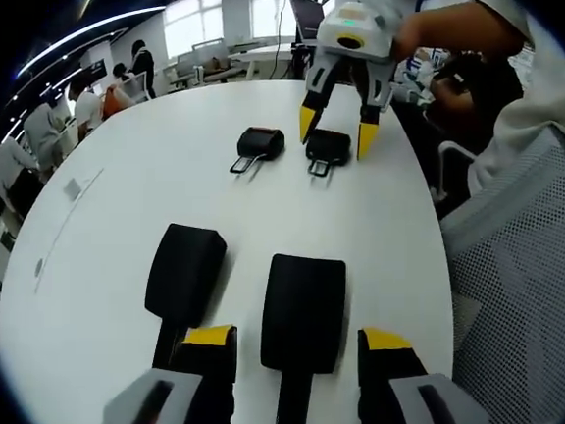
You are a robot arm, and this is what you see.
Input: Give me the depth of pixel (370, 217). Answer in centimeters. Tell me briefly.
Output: Maybe 18.8 cm.
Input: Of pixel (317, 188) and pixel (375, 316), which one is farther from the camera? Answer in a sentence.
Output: Pixel (317, 188) is the farther one.
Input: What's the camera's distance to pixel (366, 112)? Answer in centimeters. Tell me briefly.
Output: Depth: 20.7 cm.
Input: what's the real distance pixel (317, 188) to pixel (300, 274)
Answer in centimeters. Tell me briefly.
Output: Straight line: 11.3 cm.
